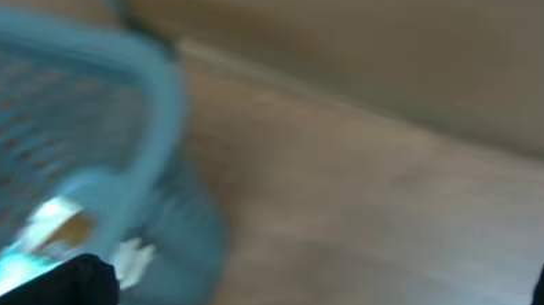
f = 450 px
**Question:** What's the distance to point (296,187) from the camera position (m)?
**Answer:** ~0.529 m.

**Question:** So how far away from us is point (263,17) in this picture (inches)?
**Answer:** ~20.4 in.

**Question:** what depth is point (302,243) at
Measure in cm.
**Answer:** ~50.0 cm.

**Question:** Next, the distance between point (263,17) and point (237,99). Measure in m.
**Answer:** ~0.125 m.

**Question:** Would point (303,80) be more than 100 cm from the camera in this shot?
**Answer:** No.

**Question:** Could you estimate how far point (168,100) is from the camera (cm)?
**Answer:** ~26.6 cm.

